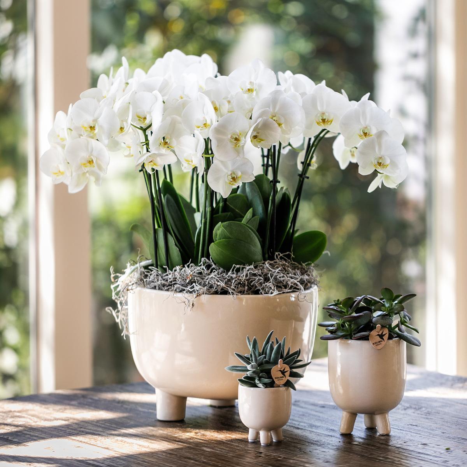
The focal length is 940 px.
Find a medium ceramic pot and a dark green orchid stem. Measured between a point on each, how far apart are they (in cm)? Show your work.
Medium ceramic pot: at (209, 341), depth ≈ 137.4 cm
Dark green orchid stem: at (304, 176), depth ≈ 144.7 cm
Offset across the image ≈ 28.4 cm
Depth offset = 144.7 − 137.4 = 7.3 cm
Distance = √(offset across the image² + depth offset²) = √(28.4² + 7.3²) = 29.3 cm
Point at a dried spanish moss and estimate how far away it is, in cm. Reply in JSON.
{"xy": [211, 281], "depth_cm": 137.7}
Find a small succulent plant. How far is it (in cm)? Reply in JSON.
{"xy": [370, 317], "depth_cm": 134.1}
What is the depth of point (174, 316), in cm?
138.9
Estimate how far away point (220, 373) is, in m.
1.383
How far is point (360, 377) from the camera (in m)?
1.333
